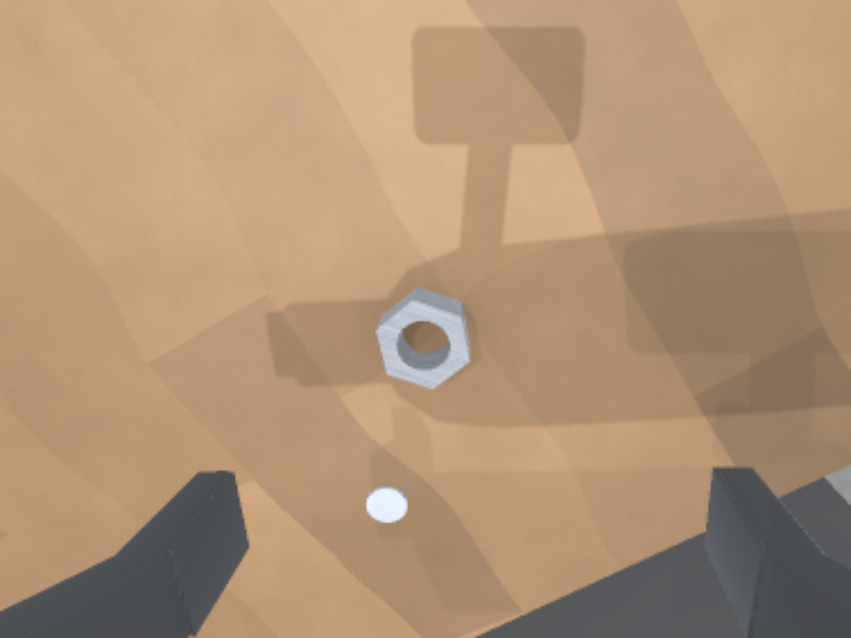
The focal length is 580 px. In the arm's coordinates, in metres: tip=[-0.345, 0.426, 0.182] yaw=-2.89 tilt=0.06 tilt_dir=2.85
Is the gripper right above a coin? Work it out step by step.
Coin: at (385, 503)
Going straight down, the gripper lands at: (473, 324)
Gap right in the image ≈ -0.042 m
Gap up in the image ≈ -0.084 m
Image right, in the arm's axes = (cos(yaw), sin(yaw)) = (cos(-2.89), sin(-2.89)) = (-0.969, -0.249)
Image up, in the arm's axes = (-sin(yaw), cos(yaw)) = (0.249, -0.969)
Move = gap right · image right + gap up · image up = -0.042 · (-0.969, -0.249) + (-0.084) · (0.249, -0.969) = (0.020, 0.092) m
Goal = tip + move = (-0.345, 0.426) + (0.020, 0.092) = (-0.325, 0.518) m
Distance to move = √(0.020² + 0.092²) = 0.094 m
Lined up (within 0.02 m)? 0.094 ≥ 0.02, so no
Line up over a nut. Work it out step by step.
Nut: at (419, 360)
Going straight down, the gripper lands at: (473, 324)
Gap right in the image ≈ -0.021 m
Gap up in the image ≈ -0.011 m
Image right, in the arm's axes = (cos(yaw), sin(yaw)) = (cos(-2.89), sin(-2.89)) = (-0.969, -0.249)
Image up, in the arm's axes = (-sin(yaw), cos(yaw)) = (0.249, -0.969)
Move = gap right · image right + gap up · image up = -0.021 · (-0.969, -0.249) + (-0.011) · (0.249, -0.969) = (0.018, 0.016) m
Goal = tip + move = (-0.345, 0.426) + (0.018, 0.016) = (-0.327, 0.442) m
Distance to move = √(0.018² + 0.016²) = 0.024 m
Lined up to begin with (within 0.02 m)? 0.024 ≥ 0.02, so no
